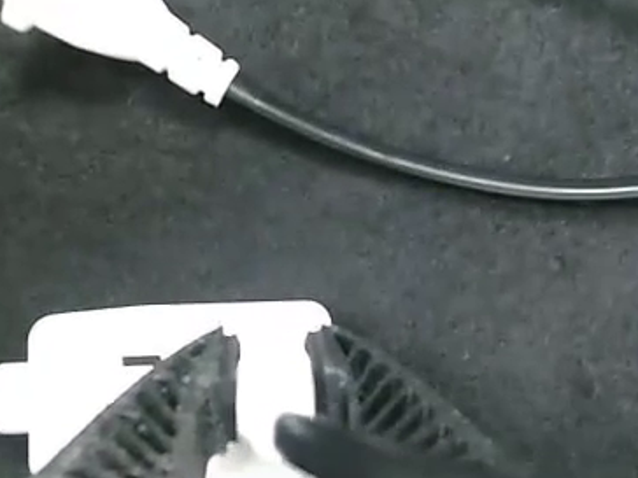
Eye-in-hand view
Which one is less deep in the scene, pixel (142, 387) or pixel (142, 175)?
Pixel (142, 387).
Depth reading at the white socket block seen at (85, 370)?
0.136 m.
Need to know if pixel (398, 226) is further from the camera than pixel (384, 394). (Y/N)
Y.
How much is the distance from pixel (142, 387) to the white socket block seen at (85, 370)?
0.027 m.
